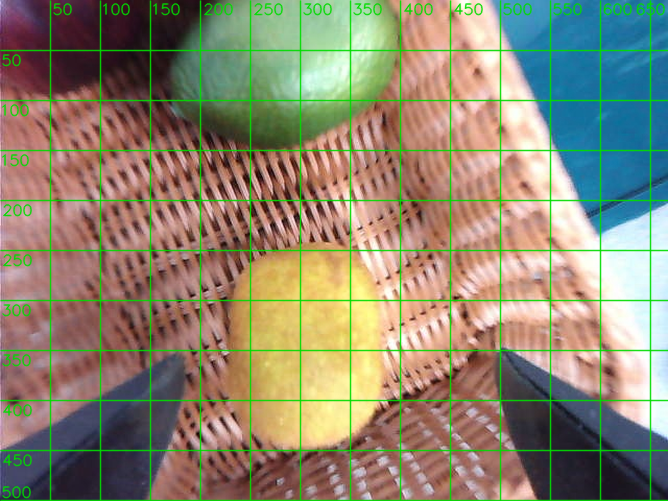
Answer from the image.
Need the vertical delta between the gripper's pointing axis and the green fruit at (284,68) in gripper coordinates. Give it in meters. 0.073 up
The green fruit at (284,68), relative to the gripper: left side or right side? left
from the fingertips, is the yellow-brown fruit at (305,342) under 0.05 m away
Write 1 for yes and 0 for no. 1
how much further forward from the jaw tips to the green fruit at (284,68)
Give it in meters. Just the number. 0.059
